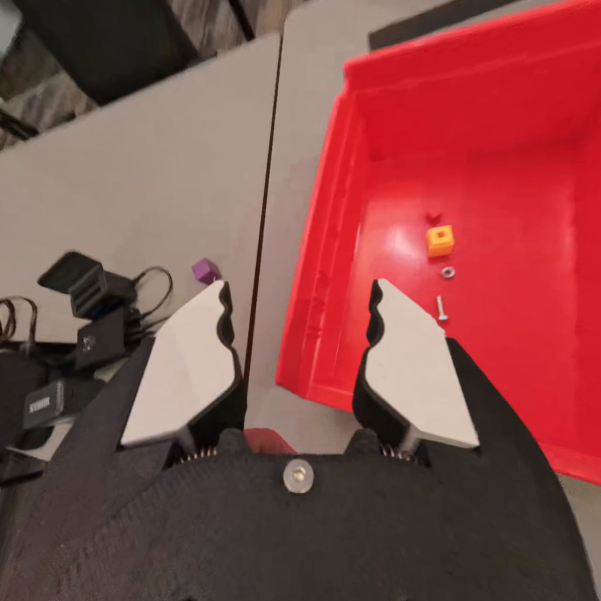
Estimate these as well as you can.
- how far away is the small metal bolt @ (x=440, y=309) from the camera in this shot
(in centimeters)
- Maybe 23.4 cm.
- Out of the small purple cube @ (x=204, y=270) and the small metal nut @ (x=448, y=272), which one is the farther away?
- The small purple cube, I'd say.
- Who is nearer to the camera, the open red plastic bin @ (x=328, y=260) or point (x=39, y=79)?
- The open red plastic bin @ (x=328, y=260) is nearer.
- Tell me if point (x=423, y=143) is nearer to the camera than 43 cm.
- Yes
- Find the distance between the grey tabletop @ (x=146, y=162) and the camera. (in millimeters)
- 494 mm.
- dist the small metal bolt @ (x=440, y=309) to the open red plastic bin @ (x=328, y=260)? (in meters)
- About 0.114 m apart.
